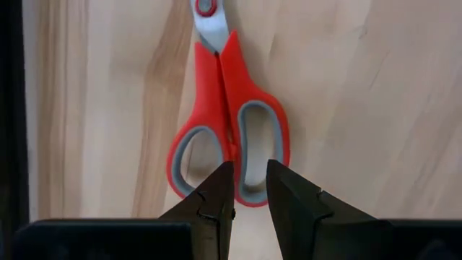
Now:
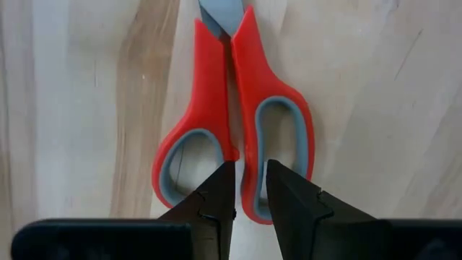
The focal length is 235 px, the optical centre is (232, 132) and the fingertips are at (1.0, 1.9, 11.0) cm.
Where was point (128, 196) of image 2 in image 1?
[148, 186]
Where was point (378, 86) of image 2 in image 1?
[354, 96]
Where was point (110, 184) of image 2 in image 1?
[135, 175]
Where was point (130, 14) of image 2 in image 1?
[155, 42]
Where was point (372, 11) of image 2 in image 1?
[346, 37]
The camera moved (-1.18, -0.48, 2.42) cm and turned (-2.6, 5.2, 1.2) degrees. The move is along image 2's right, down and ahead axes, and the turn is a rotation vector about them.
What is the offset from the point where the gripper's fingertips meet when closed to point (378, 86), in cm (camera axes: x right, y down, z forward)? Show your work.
Match in image 1: (354, 96)
Lens distortion: small
With the camera's turn undone = (354, 96) rotated by (2.6, -5.2, -1.2) degrees = (328, 84)
Shift in x = 328 - 378 = -50 px
Pixels from centre = 328 - 232 = 96 px
Depth = (focal length * move right - pixels from centre * move ahead) / shift = (235 * (-1.18) - 96 * 2.42) / (-50) = (-277.3 - 232.32) / (-50) = -509.62 / (-50) = 10.2 cm
Right of the camera = (x - centre x) * depth / focal length = (378 - 232) * 10.2 / 235 = 6.3 cm
Down from the camera = (y - centre y) * depth / focal length = (86 - 132) * 10.2 / 235 = -2.0 cm
Offset = (right, down, depth) - fingertips = (6.3, -2.0, 10.2) - (1.0, 1.9, 11.0) = (5.3, -3.9, -0.8) cm
Would the fingertips close on that exact spot? no
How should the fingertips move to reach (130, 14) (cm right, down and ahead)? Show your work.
Match in image 1: (155, 42)
Lens distortion: small, but the parallax is too slight for a reliable depth
Estimated depth ≈ 9.0 cm
Right of the camera ≈ -4.0 cm
Down from the camera ≈ -4.6 cm
Offset = (right, down, depth) - fingertips = (-4.0, -4.6, 9.0) - (1.0, 1.9, 11.0) = (-5.0, -6.5, -2.0) cm
Would the fingertips close on that exact spot? no
